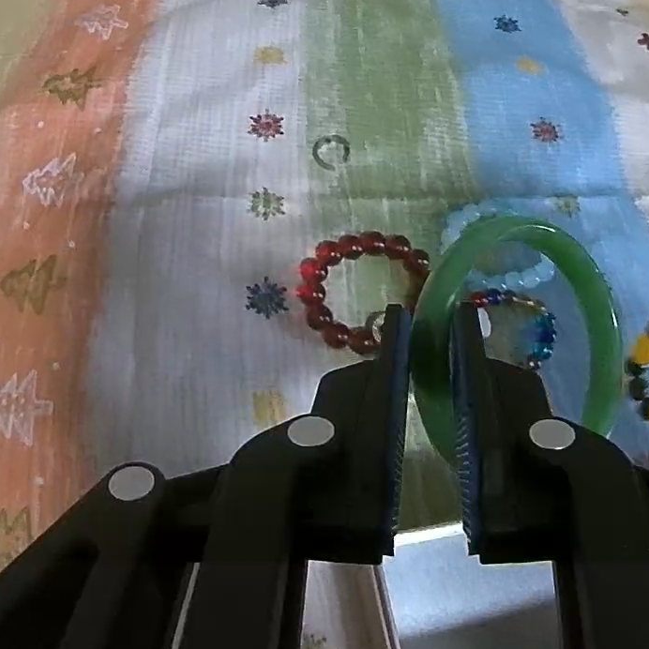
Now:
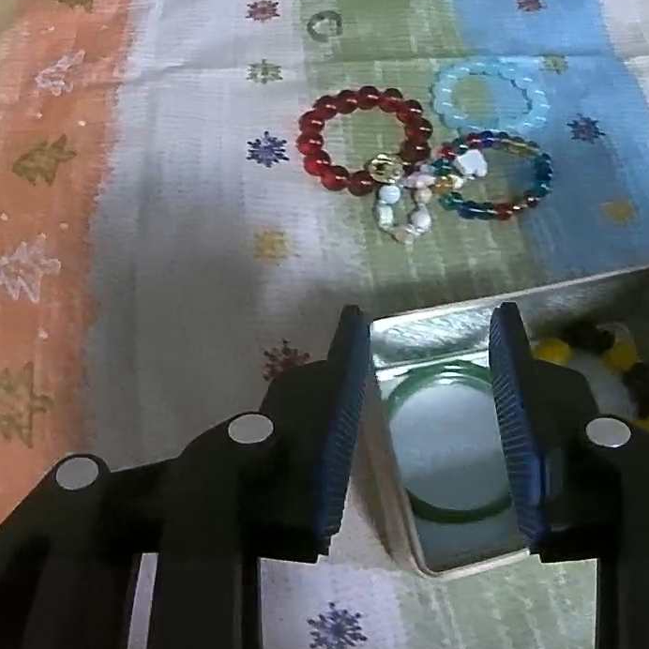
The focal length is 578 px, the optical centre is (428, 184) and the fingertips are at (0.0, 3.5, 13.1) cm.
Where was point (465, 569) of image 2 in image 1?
out of view
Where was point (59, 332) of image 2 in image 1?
[56, 482]
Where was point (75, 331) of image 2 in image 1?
[72, 482]
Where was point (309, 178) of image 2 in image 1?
[310, 333]
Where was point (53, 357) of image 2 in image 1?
[51, 505]
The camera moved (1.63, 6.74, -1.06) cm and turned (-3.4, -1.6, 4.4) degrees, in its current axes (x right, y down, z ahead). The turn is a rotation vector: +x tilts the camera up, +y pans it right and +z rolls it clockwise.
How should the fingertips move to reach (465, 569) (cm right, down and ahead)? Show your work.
Match in image 1: out of view, so can't triangulate
Depth ≈ 15.1 cm
Right of the camera ≈ 1.2 cm
Down from the camera ≈ 12.0 cm
Offset = (right, down, depth) - fingertips = (1.2, 12.0, 15.1) - (0.0, 3.5, 13.1) = (1.2, 8.5, 2.0) cm
Between the fingers? no
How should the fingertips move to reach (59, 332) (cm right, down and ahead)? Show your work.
Match in image 1: (56, 482)
Lens distortion: too large to triangulate
Depth ≈ 22.1 cm
Right of the camera ≈ -17.1 cm
Down from the camera ≈ 6.8 cm
Offset = (right, down, depth) - fingertips = (-17.1, 6.8, 22.1) - (0.0, 3.5, 13.1) = (-17.1, 3.3, 9.0) cm
Between the fingers? no
